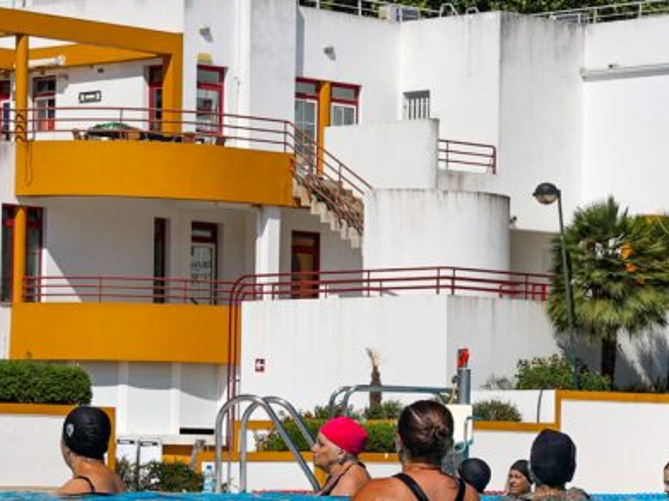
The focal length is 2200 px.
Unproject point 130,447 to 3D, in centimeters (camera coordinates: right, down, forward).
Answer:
(-342, 331, 3729)

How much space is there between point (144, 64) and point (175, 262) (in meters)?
3.95

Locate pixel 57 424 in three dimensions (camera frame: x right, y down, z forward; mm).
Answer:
(-4112, 2598, 33036)

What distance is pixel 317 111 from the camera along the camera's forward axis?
43459mm

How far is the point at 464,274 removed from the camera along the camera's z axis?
37688 millimetres

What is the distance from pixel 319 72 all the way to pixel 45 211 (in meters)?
6.53

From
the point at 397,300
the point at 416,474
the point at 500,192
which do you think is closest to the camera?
the point at 416,474

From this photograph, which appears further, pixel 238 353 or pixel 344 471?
pixel 238 353

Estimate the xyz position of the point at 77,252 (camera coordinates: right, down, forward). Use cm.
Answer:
(-468, 4, 4070)

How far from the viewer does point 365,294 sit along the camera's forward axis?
3710 cm

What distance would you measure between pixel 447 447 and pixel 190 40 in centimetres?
3026

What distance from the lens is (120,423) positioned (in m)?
38.9

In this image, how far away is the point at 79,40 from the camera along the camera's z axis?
4001 cm

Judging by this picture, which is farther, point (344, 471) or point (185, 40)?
point (185, 40)

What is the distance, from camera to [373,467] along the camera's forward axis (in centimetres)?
2973

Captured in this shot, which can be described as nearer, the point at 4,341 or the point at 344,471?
the point at 344,471

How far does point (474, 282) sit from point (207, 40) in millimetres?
7988

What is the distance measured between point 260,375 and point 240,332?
160 cm

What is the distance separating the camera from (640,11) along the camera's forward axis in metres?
50.5

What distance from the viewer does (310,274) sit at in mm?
36516

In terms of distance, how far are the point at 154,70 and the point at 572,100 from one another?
26.8 ft

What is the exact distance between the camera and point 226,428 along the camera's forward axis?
3582cm

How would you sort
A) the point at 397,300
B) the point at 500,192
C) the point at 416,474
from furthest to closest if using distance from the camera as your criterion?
the point at 500,192 > the point at 397,300 > the point at 416,474
